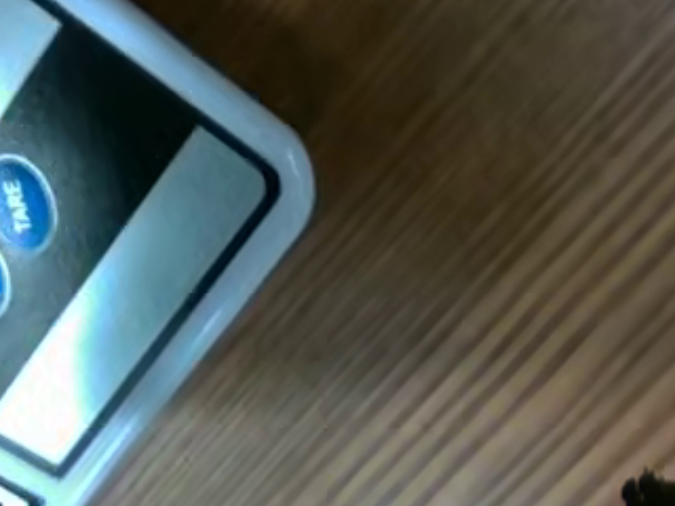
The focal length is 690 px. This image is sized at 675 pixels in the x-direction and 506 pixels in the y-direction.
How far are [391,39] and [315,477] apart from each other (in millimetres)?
86

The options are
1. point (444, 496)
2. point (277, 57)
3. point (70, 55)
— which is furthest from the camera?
point (444, 496)

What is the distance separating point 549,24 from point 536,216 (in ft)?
0.111

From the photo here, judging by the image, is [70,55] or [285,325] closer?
[70,55]

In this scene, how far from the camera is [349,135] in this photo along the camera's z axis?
0.123m

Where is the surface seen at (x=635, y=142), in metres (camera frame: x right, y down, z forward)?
(0.054, -0.020, 0.125)

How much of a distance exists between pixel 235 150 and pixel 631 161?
0.237 feet

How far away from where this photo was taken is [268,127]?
0.108 m

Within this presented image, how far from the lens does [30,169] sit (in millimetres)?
103

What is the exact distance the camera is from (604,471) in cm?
14.1

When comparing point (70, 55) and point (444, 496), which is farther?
point (444, 496)

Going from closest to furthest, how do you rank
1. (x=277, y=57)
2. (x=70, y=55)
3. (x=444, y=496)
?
(x=70, y=55) → (x=277, y=57) → (x=444, y=496)

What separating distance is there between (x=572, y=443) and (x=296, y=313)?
0.063 metres

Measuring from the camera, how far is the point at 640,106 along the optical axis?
0.405 feet

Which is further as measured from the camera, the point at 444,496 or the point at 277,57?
the point at 444,496

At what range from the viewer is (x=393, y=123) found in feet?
0.403

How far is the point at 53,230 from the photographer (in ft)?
0.350

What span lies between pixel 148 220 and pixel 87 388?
3.2 centimetres

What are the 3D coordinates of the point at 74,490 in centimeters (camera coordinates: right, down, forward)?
(-4.7, 4.3, 12.1)

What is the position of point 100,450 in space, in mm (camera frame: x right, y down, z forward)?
(-42, 35, 119)

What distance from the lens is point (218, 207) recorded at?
0.357ft

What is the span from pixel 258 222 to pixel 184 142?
1.7 centimetres

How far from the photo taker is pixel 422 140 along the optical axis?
12.4 centimetres
